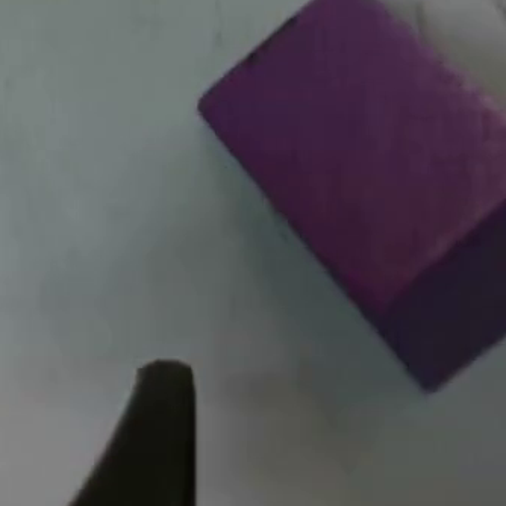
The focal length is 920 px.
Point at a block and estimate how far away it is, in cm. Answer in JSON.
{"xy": [394, 181], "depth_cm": 12.1}
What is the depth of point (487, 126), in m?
0.12
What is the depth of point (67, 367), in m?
0.15
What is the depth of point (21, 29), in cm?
13.6
